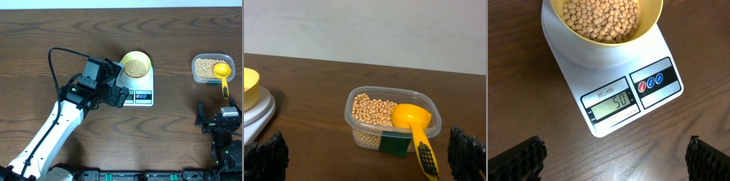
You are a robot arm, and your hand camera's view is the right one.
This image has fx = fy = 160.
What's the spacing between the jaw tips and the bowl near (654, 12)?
16.0cm
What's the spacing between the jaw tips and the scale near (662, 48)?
18.6cm
